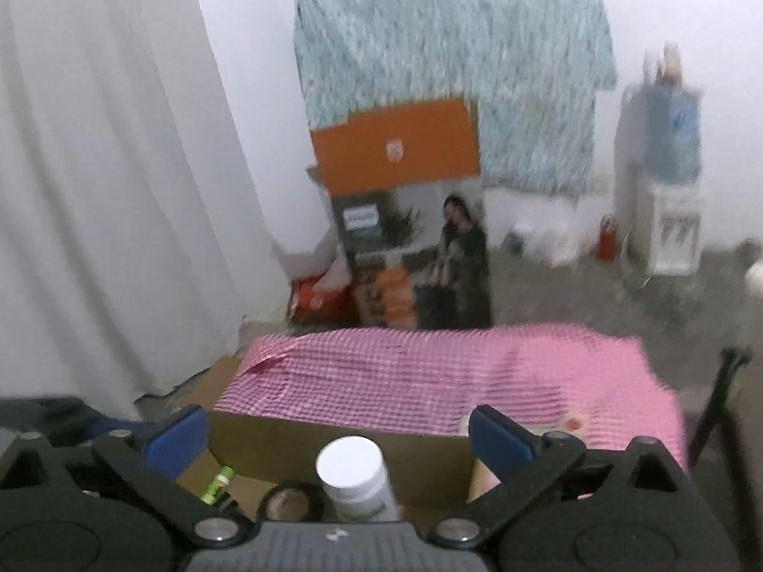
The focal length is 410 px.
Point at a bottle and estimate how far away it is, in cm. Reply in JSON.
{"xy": [358, 484], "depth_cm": 30.3}
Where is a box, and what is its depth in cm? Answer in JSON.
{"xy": [419, 461], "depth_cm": 34.0}
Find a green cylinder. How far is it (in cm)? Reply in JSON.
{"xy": [217, 484], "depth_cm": 44.9}
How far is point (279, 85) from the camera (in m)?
1.562
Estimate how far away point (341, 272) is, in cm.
165.2
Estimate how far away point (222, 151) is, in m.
1.411
